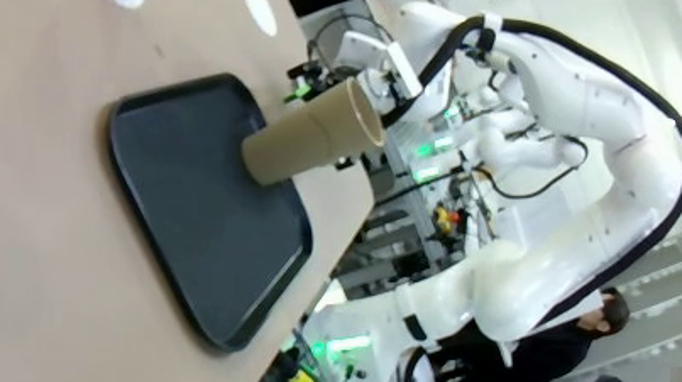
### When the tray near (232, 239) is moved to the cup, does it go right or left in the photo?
right

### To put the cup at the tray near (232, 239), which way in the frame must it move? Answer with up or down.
down

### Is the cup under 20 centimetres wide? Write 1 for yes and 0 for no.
1

